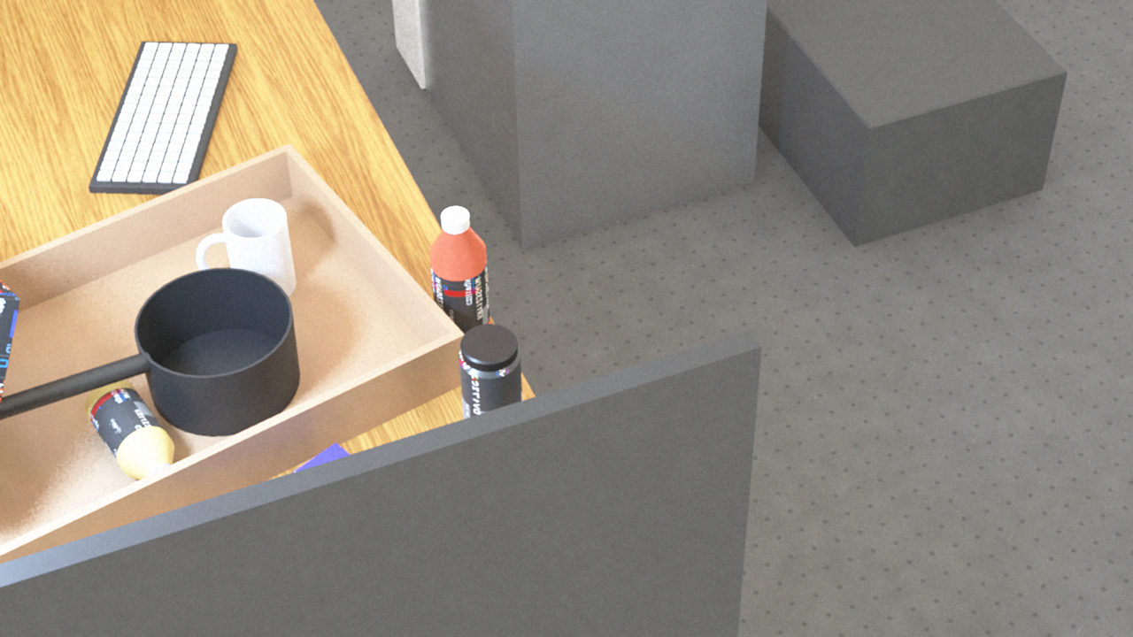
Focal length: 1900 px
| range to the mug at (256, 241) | 7.0 feet |
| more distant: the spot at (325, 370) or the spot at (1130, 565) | The spot at (1130, 565) |
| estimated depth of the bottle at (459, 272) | 6.8 feet |
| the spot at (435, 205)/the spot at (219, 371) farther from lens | The spot at (435, 205) |
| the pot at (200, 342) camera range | 7.1 feet |
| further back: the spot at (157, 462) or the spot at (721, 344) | The spot at (157, 462) |
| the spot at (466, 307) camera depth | 6.9 feet |
